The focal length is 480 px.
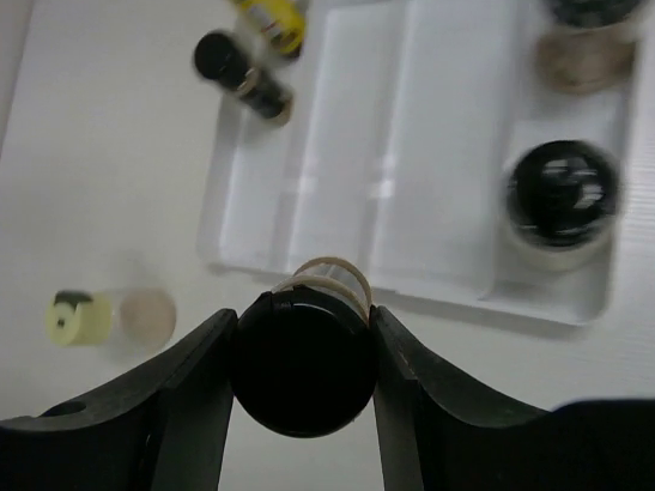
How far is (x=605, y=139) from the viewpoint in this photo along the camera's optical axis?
1.118 feet

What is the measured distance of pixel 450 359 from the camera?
0.360 m

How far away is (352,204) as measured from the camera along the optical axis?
0.414 m

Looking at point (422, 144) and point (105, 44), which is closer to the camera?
point (422, 144)

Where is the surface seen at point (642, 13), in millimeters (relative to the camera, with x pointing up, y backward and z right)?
(134, -276, 182)

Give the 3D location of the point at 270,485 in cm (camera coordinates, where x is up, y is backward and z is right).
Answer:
(-20.8, -40.2, -5.0)

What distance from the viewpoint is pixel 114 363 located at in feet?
1.637

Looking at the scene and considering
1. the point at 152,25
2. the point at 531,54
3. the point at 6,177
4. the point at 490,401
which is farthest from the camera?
the point at 6,177

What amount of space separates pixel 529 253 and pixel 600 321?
0.069 metres

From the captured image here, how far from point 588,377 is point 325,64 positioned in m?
0.340

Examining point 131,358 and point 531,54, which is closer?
point 531,54

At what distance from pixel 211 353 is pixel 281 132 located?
1.217ft

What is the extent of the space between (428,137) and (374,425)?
0.239m

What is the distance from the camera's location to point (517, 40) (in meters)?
0.376

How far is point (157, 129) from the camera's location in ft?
1.726

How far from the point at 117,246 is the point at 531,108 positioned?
0.434 m

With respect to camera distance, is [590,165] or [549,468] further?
[590,165]

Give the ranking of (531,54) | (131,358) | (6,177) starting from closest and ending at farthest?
(531,54), (131,358), (6,177)

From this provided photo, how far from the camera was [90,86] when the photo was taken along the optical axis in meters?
0.585

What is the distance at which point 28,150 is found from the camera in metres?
0.617

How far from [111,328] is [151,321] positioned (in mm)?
43

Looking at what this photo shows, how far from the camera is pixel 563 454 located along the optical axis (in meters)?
0.036

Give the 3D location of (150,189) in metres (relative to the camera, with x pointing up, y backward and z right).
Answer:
(0.061, -0.516, -0.194)
